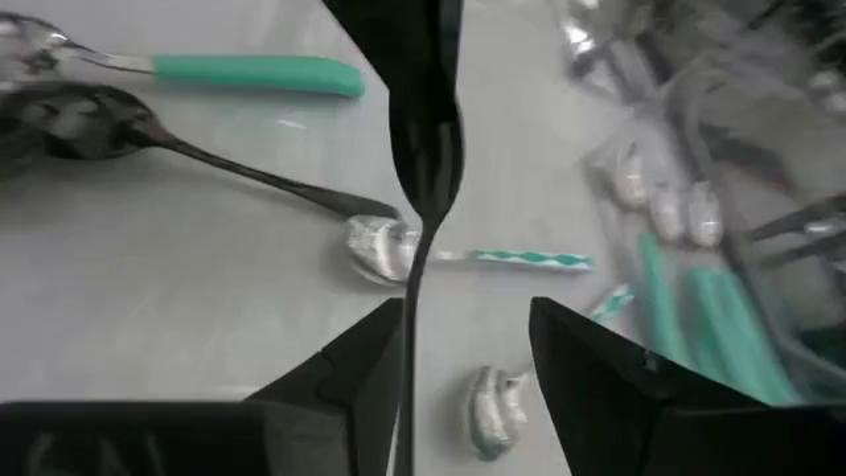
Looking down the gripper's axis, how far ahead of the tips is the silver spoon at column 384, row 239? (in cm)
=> 9.6 cm.
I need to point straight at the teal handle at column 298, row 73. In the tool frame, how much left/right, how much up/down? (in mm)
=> Left 80 mm / up 59 mm.
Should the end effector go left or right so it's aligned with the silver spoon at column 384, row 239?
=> Left.
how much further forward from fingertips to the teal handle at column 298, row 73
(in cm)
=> 14.9 cm.
